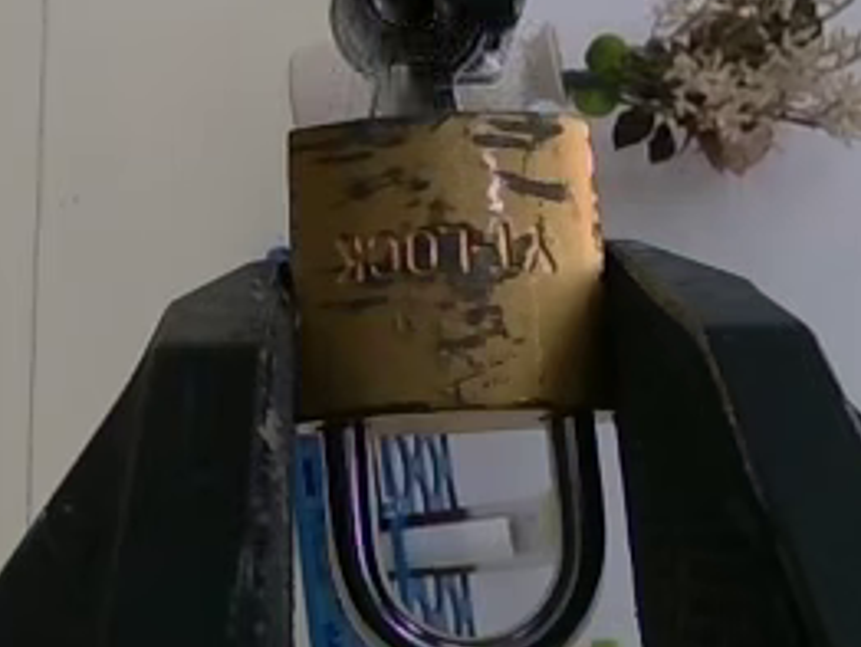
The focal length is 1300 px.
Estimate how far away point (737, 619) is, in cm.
6.9
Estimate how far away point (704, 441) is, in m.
0.075
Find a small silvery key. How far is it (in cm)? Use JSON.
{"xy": [412, 64], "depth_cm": 10.4}
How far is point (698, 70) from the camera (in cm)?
71.7
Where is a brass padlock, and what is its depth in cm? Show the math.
Pixel: (445, 264)
Opposite edges: (290, 267), (602, 258)
Apparent size = √((602 − 290)² + (267 − 258)²) = 312 px
Actual size ≈ 2.4 cm
Depth = focal length × actual size / apparent size = 1300 × 2.4 / 312 = 10.0 cm
